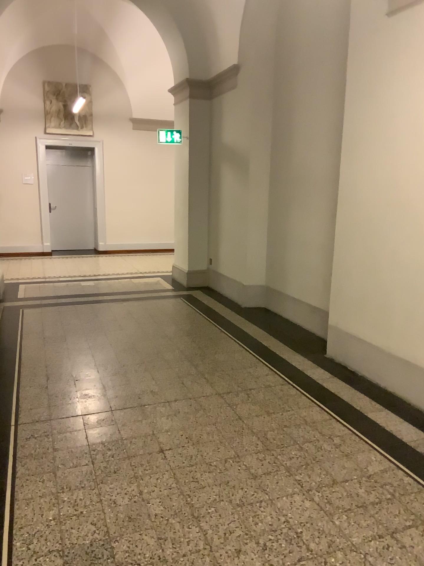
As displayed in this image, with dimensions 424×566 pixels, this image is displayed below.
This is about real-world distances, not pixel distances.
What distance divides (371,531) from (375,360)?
1.77 m

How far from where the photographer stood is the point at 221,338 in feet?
15.9

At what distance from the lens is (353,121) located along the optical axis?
3870 mm

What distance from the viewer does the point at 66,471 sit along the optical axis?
2.56 meters

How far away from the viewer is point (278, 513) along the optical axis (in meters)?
2.27

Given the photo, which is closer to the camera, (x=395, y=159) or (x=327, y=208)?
(x=395, y=159)

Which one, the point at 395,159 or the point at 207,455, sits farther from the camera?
the point at 395,159

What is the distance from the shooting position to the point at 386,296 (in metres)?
3.62

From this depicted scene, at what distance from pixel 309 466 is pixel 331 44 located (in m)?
3.82

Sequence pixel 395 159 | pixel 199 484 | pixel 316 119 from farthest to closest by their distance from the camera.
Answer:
pixel 316 119 > pixel 395 159 > pixel 199 484

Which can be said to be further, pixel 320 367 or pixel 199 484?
pixel 320 367

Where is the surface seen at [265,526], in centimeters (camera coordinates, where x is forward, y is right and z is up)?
(219, 25, -113)

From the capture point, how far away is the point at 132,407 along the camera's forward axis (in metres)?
3.31

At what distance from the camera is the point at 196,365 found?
4.13 meters

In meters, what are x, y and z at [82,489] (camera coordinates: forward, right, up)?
(2.41, -0.67, -1.05)

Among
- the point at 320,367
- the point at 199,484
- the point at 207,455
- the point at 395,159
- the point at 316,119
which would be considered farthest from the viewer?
the point at 316,119

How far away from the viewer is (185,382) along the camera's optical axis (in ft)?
12.3

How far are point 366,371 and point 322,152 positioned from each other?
221 cm

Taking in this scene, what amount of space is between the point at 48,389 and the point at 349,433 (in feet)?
7.15

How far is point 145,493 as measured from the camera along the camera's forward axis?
2396 mm

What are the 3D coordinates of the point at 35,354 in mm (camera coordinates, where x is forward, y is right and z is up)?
(4241, -1593, -641)

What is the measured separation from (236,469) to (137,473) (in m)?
0.55

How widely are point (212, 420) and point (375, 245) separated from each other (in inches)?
73.3
